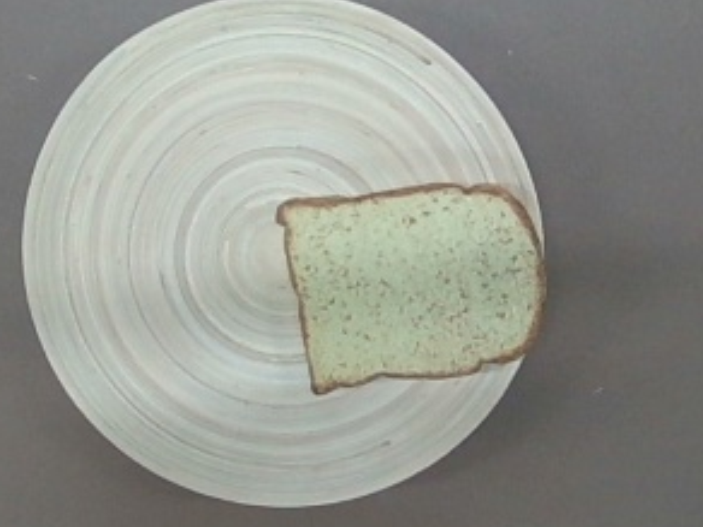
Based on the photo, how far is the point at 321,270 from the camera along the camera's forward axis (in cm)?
53.8

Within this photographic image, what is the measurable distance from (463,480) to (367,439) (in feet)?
0.253

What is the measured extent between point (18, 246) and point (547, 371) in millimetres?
336

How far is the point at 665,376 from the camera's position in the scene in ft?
1.904

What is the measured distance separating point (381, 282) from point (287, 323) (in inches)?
2.75

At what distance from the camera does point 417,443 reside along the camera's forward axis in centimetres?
55.5

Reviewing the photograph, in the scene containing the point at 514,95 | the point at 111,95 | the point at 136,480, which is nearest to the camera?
the point at 111,95

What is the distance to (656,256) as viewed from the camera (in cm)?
56.7

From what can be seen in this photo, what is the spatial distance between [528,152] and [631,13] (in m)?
0.097

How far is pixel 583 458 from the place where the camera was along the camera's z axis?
591 mm

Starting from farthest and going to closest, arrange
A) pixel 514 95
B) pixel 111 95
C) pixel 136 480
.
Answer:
pixel 136 480 > pixel 514 95 > pixel 111 95

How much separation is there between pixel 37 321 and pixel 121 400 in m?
0.069

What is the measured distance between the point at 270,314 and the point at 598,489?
0.771 feet

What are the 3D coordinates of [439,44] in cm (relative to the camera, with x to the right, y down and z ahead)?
(5.0, -12.7, 54.6)

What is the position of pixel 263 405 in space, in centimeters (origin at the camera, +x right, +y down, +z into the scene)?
(-5.4, 8.7, 56.8)

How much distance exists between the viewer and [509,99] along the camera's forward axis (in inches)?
21.69

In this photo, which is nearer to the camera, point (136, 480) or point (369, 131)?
point (369, 131)

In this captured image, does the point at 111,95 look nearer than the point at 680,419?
Yes

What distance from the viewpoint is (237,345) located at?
1.859 feet

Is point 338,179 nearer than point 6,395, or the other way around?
point 338,179

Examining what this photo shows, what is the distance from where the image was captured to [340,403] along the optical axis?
1.847 ft

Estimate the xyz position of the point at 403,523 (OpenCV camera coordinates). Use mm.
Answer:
(33, 167, 600)

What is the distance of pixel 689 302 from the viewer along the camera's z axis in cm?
57.1
